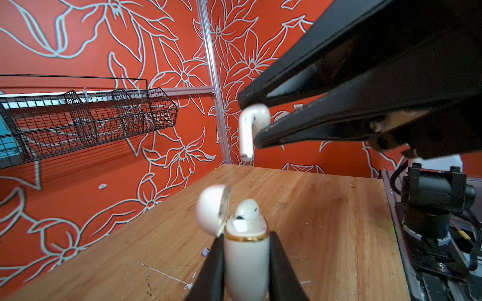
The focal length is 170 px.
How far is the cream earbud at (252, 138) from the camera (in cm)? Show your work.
Physical size ≈ 2.7 cm
Edge pixels: (251, 159), (256, 104)
Size in pixels = √((256 − 251)² + (159 − 104)²) = 55 px
Distance = focal length × physical size ÷ size in pixels = 170 × 2.7 ÷ 55 = 8.3 cm
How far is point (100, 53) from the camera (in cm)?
51.8
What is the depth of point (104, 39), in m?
0.527
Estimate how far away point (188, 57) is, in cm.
79.5
